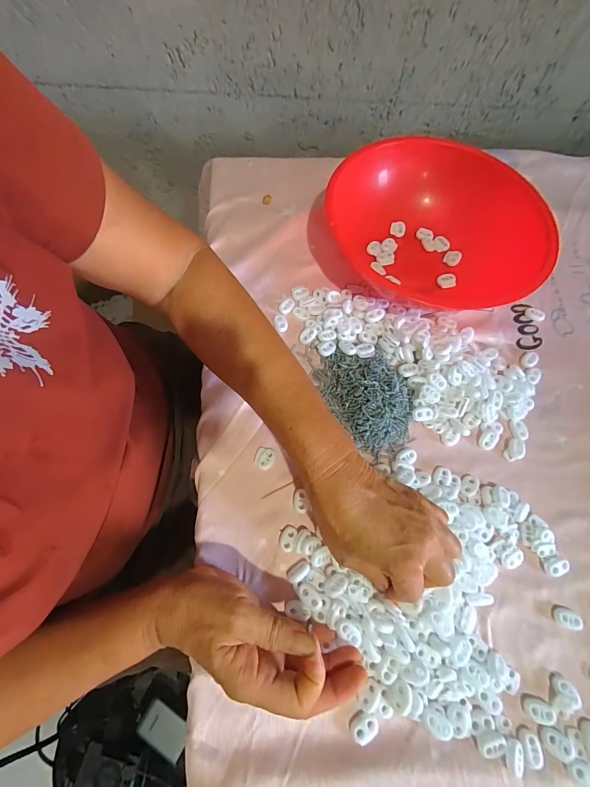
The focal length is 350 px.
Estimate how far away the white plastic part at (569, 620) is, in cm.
30.8
